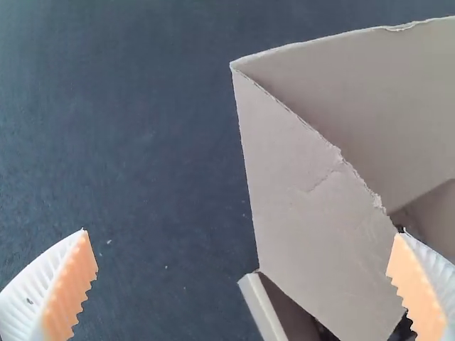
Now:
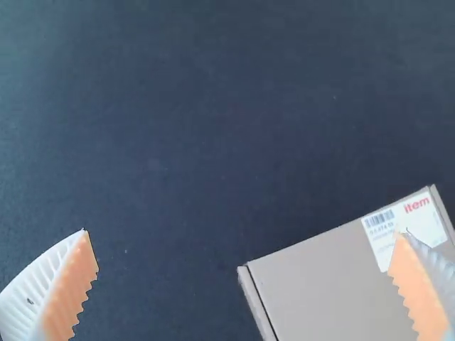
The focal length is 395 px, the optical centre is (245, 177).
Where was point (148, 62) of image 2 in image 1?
[142, 22]
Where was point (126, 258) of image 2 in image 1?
[111, 251]
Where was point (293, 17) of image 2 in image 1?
out of view
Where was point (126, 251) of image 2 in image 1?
[110, 243]
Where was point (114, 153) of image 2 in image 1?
[99, 124]
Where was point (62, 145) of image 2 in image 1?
[38, 114]
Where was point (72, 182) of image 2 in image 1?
[49, 158]
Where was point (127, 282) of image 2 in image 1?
[112, 280]
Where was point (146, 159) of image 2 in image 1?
[137, 133]
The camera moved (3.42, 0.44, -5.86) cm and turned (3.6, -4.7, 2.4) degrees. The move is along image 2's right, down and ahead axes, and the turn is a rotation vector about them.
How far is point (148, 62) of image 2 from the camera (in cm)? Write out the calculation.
In image 1: (142, 22)
Lens distortion: too large to triangulate
Estimated depth ≈ 45.1 cm
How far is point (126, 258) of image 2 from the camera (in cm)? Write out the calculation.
In image 1: (111, 251)
Lens distortion: too large to triangulate
Estimated depth ≈ 36.1 cm
